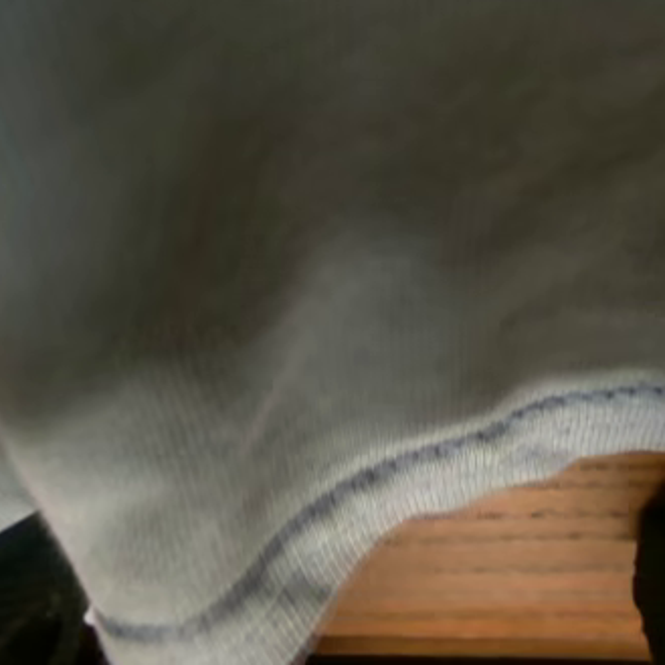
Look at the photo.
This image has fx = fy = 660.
What about the cloth @ column 259, row 237, within 0.11 m of the jaw tips? Reply YES or NO. YES.
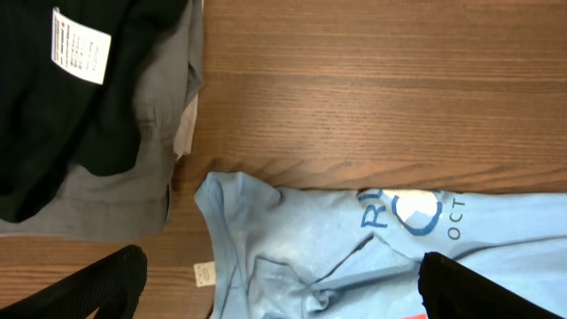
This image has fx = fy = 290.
What about the black cloth @ column 67, row 120, within 0.09 m of the jaw tips? Reply YES or NO. NO.
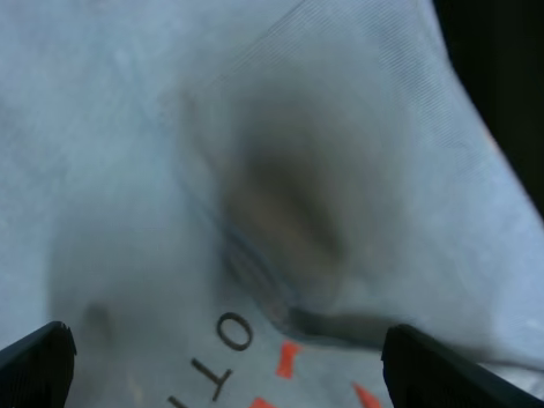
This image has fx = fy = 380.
What about the cloth @ column 90, row 128, within 0.1 m of the jaw tips? Reply YES or NO. YES.
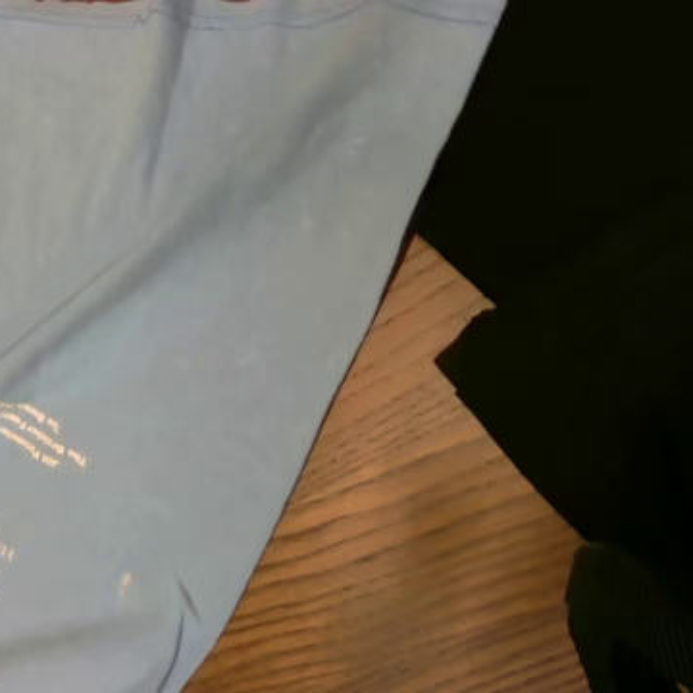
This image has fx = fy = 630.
What about the black cloth @ column 659, row 203, within 0.1 m of the jaw tips? Reply YES or NO. NO.
